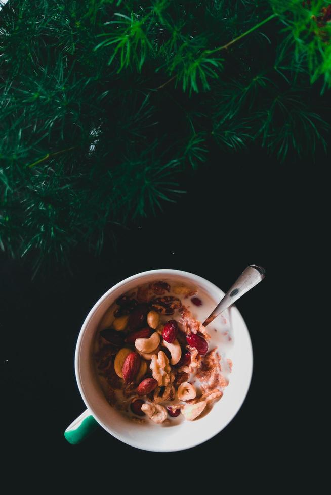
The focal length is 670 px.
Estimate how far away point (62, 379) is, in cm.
48.6
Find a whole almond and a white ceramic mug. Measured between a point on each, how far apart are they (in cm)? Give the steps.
Whole almond: at (131, 366), depth ≈ 45.2 cm
White ceramic mug: at (150, 430), depth ≈ 45.8 cm
Offset in the image plane ≈ 4.6 cm
Depth offset = 45.8 − 45.2 = 0.6 cm
Distance = √(offset in the image plane² + depth offset²) = √(4.6² + 0.6²) = 4.6 cm
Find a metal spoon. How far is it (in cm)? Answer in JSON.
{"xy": [238, 289], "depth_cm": 43.3}
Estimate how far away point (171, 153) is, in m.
0.417
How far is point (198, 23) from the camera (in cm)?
38.0
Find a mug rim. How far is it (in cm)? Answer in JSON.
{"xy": [88, 321], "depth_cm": 43.6}
